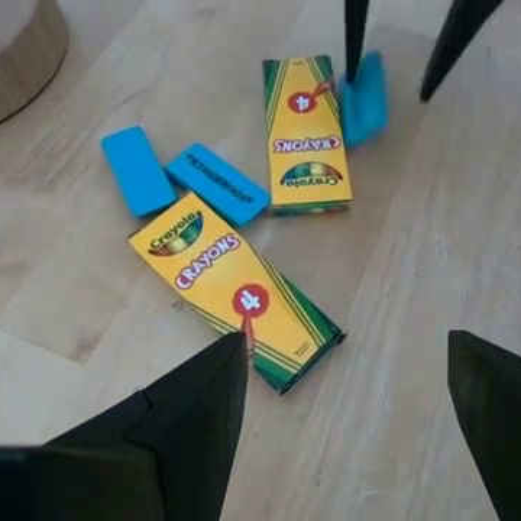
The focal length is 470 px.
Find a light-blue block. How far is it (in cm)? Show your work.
Position in the image: (146, 188)
Edges: (117, 180), (159, 161)
Span in pixels = √((159 - 117)² + (180 - 161)²) = 46 px
True span ≈ 2.2 cm
Distance from the camera = focal length × true span / span in pixels = 470 × 2.2 / 46 = 22.5 cm
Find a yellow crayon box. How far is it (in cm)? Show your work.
Position in the image: (246, 301)
Edges: (206, 319), (264, 260)
Span in pixels = √((264 - 206)² + (319 - 260)²) = 83 px
True span ≈ 3.5 cm
Distance from the camera = focal length × true span / span in pixels = 470 × 3.5 / 83 = 19.8 cm
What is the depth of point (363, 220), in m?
0.226
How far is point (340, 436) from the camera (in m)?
0.183
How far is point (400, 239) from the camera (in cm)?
22.2
